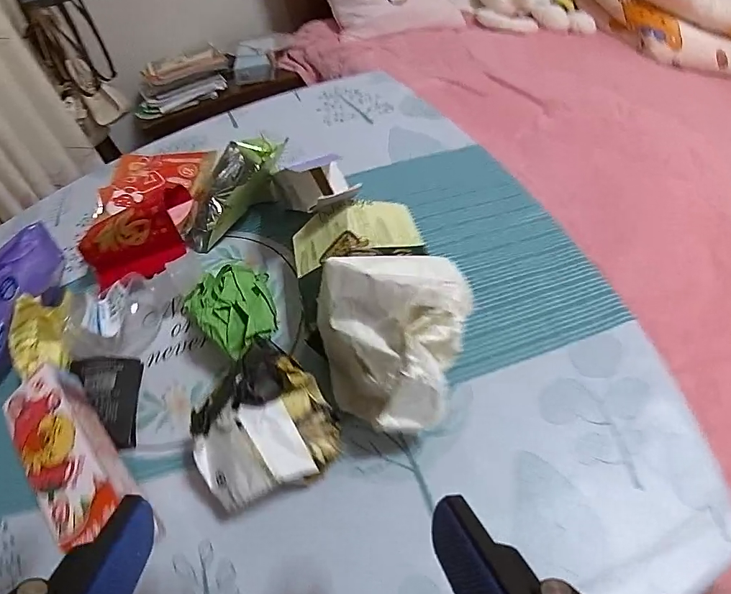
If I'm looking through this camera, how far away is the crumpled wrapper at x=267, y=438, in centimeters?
approximately 19.8 centimeters
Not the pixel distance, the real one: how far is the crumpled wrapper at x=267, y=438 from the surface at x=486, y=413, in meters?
approximately 0.124 meters
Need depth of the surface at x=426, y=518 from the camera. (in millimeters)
approximately 204 millimeters
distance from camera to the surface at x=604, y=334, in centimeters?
approximately 26.6 centimeters
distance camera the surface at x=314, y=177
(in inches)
approximately 11.4 inches
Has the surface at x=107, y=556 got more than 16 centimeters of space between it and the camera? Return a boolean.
false
